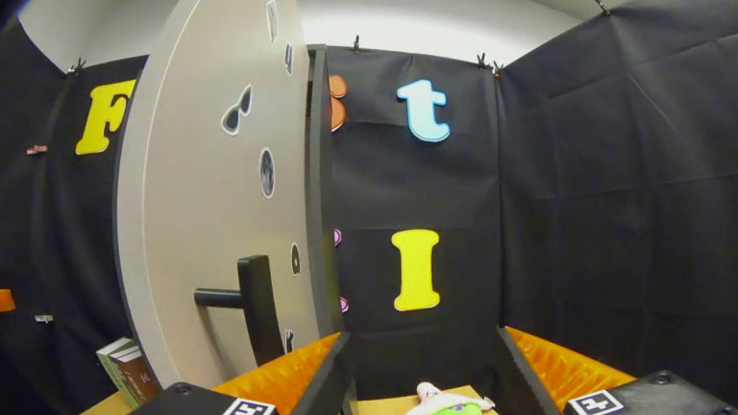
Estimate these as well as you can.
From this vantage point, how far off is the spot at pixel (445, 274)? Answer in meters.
1.054 metres.

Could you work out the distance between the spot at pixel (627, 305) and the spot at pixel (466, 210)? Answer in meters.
0.673 metres.

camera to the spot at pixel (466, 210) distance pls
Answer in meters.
1.076 metres.

